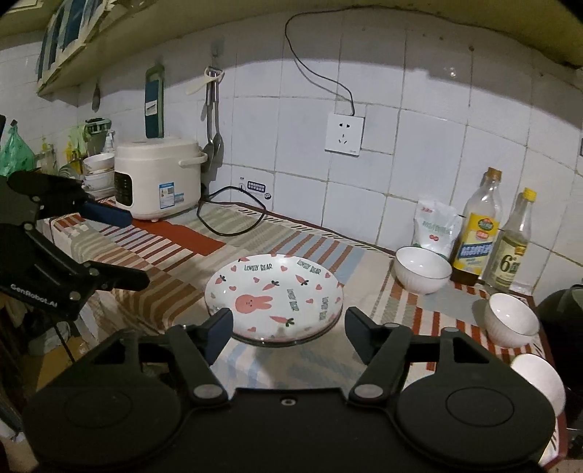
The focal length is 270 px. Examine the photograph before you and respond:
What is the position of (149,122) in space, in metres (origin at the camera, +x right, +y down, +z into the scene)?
(-0.518, -0.489, 0.837)

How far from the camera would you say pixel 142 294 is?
1.395 feet

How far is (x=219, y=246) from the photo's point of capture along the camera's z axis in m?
0.59

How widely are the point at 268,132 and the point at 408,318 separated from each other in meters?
0.57

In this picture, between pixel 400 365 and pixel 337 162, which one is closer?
pixel 400 365

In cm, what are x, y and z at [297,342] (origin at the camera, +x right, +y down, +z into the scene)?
(1.3, 11.4, 32.6)

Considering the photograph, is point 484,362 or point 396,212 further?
point 396,212

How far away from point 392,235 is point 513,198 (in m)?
0.32

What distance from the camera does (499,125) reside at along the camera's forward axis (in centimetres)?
39.5

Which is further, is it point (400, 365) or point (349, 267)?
point (349, 267)

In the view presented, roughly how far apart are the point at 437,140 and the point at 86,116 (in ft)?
5.61

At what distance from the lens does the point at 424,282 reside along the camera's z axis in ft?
1.41

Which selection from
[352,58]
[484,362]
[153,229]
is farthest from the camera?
[153,229]

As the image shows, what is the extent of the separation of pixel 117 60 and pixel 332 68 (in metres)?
1.00

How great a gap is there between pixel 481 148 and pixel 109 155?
4.149 feet

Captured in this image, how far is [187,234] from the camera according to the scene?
63.2 centimetres

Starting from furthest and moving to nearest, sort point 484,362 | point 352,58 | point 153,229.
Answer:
point 153,229 > point 352,58 > point 484,362

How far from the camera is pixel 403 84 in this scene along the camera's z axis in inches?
18.40

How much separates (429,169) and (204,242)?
536 millimetres

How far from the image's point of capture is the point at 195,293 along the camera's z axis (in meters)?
0.44

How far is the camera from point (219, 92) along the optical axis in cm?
68.9

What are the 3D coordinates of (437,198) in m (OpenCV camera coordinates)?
(0.339, -0.122, 0.537)

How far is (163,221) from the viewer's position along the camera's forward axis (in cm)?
68.5
